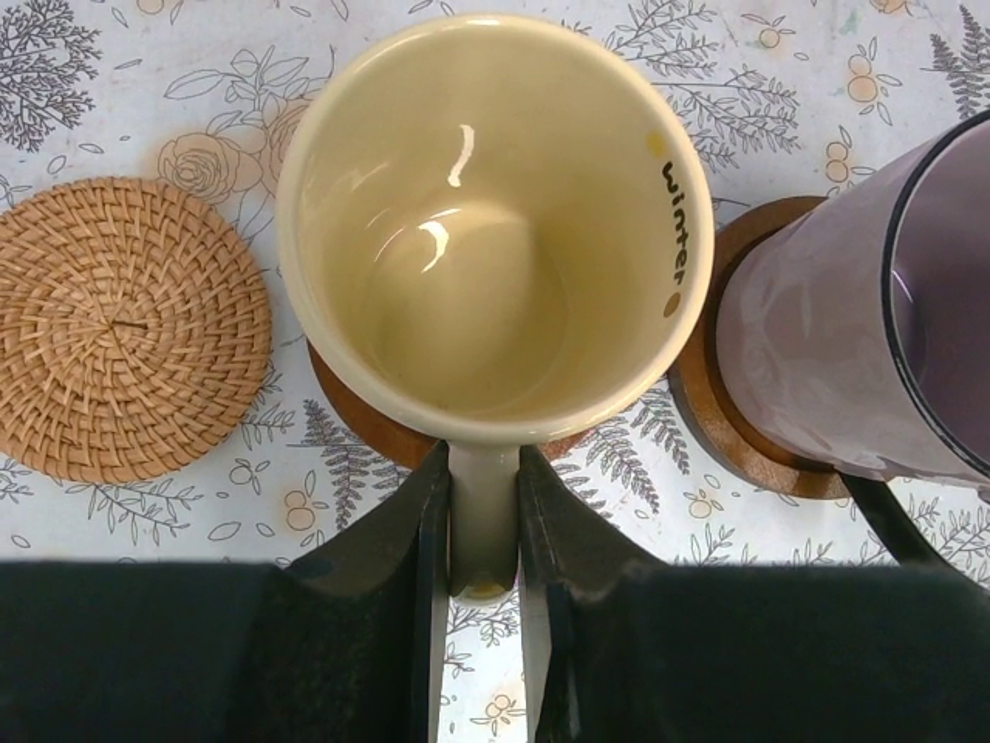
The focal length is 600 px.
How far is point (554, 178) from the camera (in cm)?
14.3
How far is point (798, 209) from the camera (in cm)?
21.6
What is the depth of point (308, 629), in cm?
4.0
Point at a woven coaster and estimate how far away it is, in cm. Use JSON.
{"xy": [135, 318], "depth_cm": 19.2}
